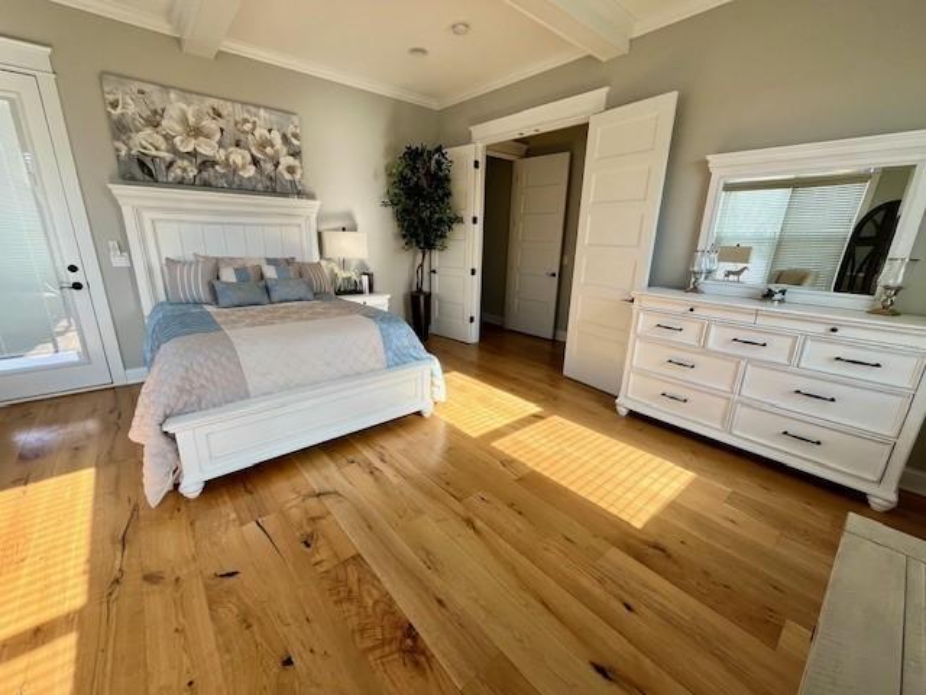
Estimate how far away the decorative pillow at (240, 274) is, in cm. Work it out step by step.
Opposite edges: (217, 273), (261, 273)
Physical size: about 34.5 cm
Size in the image = 261 - 217 = 44 px
Focal length: about 390 px
Distance = focal length * physical size / size in the image = 390 * 34.5 / 44 = 305.8 cm
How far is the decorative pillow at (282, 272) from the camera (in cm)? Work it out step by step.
Opposite edges: (261, 271), (298, 270)
Physical size: about 31.0 cm
Size in the image = sqrt((298 - 261)^2 + (271 - 270)^2) = 37 px
Distance = focal length * physical size / size in the image = 390 * 31.0 / 37 = 326.8 cm
